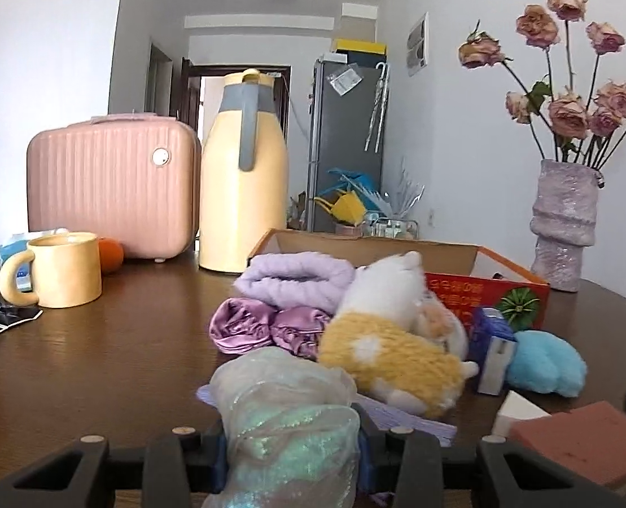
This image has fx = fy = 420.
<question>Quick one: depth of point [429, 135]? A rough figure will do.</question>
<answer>About 2183 millimeters</answer>
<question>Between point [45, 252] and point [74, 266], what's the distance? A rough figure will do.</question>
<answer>About 41 millimeters</answer>
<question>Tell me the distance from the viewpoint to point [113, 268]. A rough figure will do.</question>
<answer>About 592 millimeters</answer>
